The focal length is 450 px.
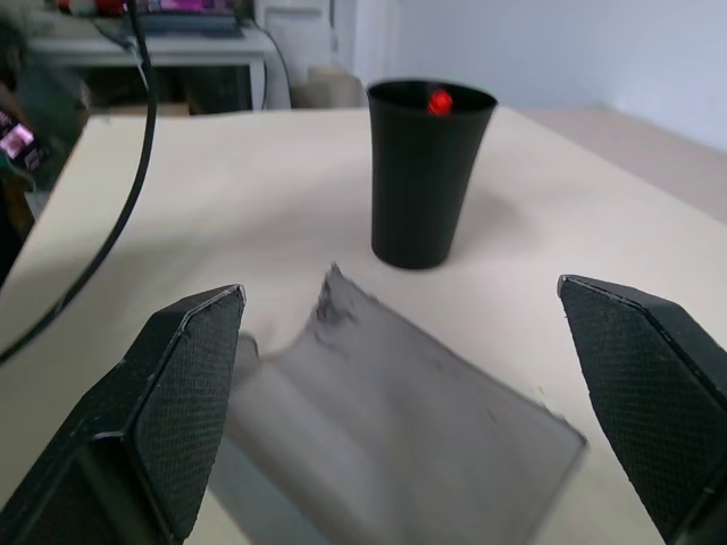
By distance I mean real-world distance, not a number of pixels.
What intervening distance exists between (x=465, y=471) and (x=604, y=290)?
0.133m

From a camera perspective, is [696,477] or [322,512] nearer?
[696,477]

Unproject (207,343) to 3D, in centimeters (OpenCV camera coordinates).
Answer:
(-2.7, 1.3, 7.9)

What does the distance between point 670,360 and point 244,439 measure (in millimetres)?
179

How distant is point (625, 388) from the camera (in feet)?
0.249

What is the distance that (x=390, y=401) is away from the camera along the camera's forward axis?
220mm

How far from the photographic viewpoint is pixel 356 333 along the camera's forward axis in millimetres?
254

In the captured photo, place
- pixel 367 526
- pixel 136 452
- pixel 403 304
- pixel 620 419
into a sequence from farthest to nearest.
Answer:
pixel 403 304
pixel 367 526
pixel 620 419
pixel 136 452

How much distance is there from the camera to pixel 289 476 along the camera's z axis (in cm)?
18.8

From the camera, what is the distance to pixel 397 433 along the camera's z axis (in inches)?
8.10

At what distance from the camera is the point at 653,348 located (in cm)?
6.9

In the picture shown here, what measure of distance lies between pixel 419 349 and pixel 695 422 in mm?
185

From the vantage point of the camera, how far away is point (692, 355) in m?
0.063

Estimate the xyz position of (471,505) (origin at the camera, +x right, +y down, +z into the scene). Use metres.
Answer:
(0.045, 0.093, 0.177)

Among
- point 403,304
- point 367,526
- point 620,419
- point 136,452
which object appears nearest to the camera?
point 136,452

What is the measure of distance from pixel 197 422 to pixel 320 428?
0.479 ft

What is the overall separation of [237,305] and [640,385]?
78mm

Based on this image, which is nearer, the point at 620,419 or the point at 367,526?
the point at 620,419

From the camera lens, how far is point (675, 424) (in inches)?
2.53

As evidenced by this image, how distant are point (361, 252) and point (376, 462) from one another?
0.561 feet

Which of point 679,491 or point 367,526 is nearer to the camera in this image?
point 679,491

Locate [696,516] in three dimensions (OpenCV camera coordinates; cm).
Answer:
(4.7, 3.4, 6.1)

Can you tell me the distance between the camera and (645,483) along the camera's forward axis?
71 millimetres
